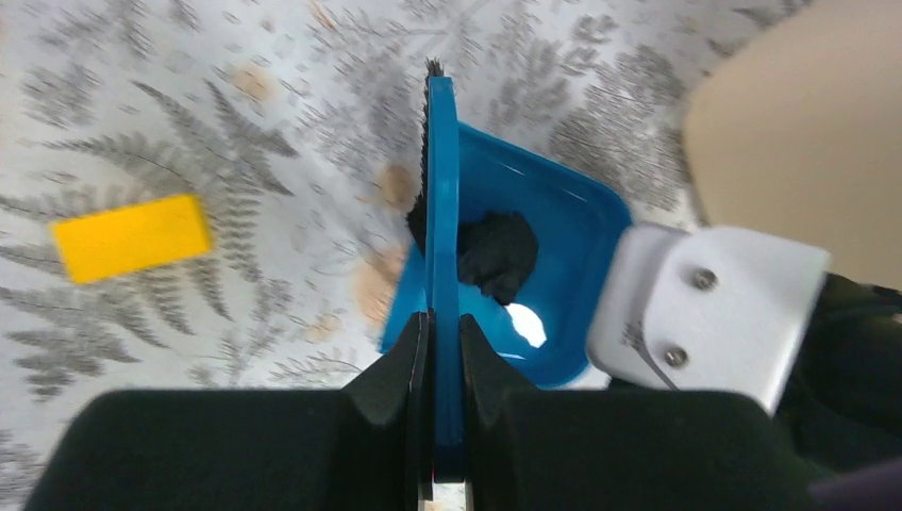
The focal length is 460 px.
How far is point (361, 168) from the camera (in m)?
0.233
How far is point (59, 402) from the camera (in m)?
0.201
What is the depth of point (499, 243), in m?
0.244
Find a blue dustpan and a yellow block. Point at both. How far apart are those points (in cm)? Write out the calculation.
Blue dustpan: pixel (489, 176), depth ≈ 24.8 cm
Yellow block: pixel (123, 240), depth ≈ 18.0 cm
Offset across the image ≈ 15.6 cm
Depth offset = 24.8 - 18.0 = 6.8 cm
Distance = √(offset across the image² + depth offset²) = √(15.6² + 6.8²) = 17.0 cm
